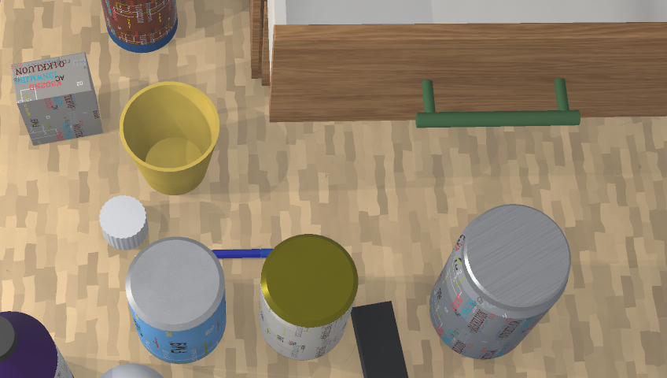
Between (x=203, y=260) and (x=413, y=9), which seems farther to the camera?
(x=413, y=9)

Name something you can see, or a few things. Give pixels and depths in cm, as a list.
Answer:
- cup [170,135]: 101.9 cm
- can [177,299]: 85.7 cm

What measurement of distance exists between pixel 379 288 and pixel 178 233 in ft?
0.587

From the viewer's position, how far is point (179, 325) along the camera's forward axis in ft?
2.791

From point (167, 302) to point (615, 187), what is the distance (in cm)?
42.9

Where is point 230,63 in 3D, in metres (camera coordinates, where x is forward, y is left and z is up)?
(1.059, 0.094, 0.115)

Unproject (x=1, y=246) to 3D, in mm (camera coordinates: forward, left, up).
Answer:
(976, 280, -49)

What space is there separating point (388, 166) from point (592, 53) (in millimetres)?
272

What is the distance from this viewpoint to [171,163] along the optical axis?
1.012m

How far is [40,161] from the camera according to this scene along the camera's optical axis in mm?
1008

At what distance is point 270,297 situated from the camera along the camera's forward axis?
2.834 ft

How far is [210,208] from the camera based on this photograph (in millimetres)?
1004

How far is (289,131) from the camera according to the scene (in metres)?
1.037

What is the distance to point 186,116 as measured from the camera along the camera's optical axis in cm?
99.1

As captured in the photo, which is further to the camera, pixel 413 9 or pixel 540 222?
pixel 413 9

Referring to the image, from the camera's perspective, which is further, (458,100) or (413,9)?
(413,9)

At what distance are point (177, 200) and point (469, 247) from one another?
0.933ft

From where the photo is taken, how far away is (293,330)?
87.5 cm
